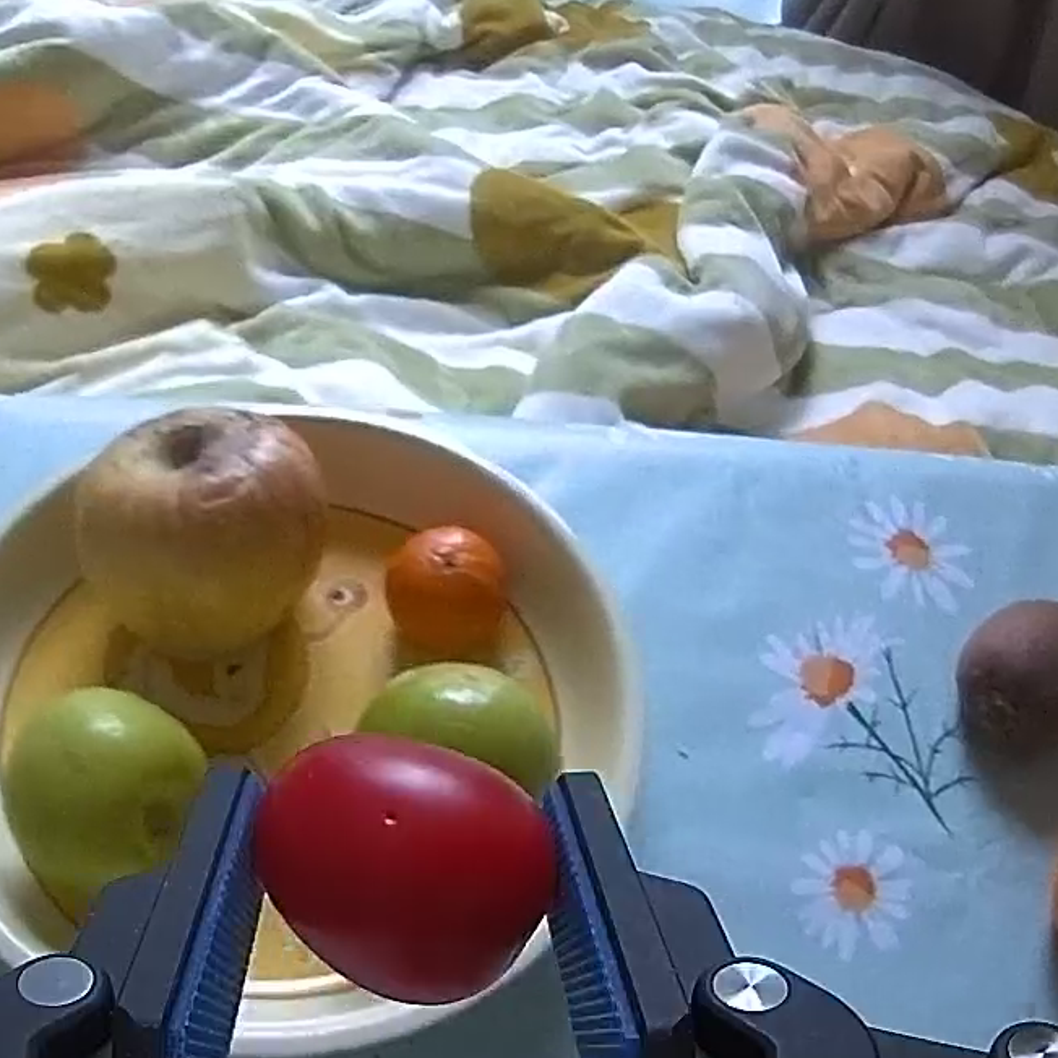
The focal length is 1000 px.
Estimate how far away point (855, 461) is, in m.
0.375
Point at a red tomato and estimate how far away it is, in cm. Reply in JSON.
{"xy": [404, 883], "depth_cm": 9.9}
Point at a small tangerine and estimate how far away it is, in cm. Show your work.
Pixel: (445, 586)
Edge pixels: (387, 595), (510, 592)
Apparent size = sqrt((510 - 387)**2 + (595 - 592)**2) = 123 px
Physical size ~ 3.5 cm
Distance = focal length * physical size / apparent size = 1000 * 3.5 / 123 = 28.5 cm
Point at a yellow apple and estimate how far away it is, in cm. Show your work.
Pixel: (200, 531)
Edge pixels: (75, 533), (325, 533)
Apparent size = 325 - 75 = 250 px
Physical size ~ 6.8 cm
Distance = focal length * physical size / apparent size = 1000 * 6.8 / 250 = 27.2 cm
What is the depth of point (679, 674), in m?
0.308
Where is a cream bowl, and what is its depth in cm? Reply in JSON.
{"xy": [599, 620], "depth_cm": 28.0}
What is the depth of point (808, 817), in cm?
27.7
